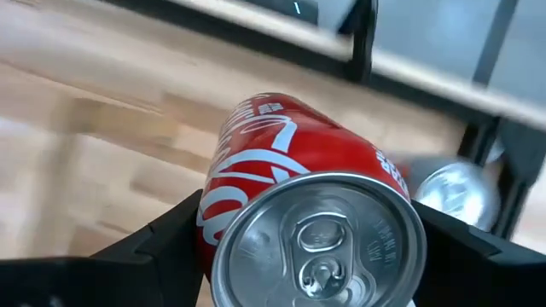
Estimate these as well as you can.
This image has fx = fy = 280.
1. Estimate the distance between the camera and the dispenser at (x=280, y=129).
I can't spot any dispenser.
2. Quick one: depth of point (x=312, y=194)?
7.2 cm
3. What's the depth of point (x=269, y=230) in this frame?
7.3 cm
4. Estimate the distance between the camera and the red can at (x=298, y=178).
7.0 cm
